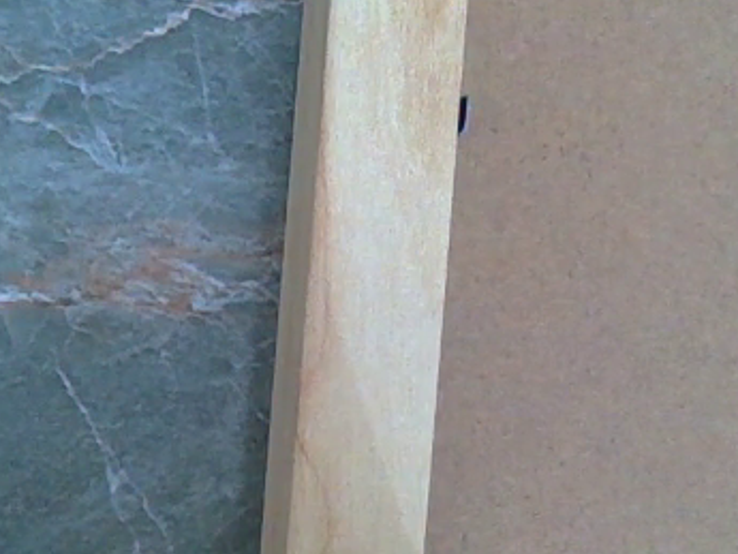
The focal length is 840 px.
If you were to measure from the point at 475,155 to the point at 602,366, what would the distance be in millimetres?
33

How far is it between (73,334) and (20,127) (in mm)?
23

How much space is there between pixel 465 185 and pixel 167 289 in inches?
1.55

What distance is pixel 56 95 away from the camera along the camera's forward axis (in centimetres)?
9.4

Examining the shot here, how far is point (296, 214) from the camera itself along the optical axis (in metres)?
0.096

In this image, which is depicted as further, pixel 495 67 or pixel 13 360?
pixel 495 67

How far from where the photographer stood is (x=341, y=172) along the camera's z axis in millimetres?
94

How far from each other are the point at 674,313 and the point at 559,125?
0.101 feet

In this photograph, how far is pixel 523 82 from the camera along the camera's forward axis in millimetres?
112

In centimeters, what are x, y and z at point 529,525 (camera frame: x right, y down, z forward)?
(2.1, 3.3, 10.8)

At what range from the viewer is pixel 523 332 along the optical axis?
4.31 inches

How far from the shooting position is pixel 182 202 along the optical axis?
9.7cm

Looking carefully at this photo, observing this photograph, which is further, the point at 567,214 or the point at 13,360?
the point at 567,214

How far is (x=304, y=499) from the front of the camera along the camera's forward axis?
0.090m

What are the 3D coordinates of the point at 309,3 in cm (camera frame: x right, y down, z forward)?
(-0.7, -3.1, 10.0)

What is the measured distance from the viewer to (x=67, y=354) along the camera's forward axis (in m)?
0.092

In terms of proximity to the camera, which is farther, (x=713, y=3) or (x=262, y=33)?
(x=713, y=3)

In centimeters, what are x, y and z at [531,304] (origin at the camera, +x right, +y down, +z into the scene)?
(2.1, 0.4, 11.0)

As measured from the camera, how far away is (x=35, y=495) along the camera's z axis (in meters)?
0.089

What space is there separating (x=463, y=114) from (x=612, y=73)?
0.077 feet

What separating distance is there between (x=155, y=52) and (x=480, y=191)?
0.043m
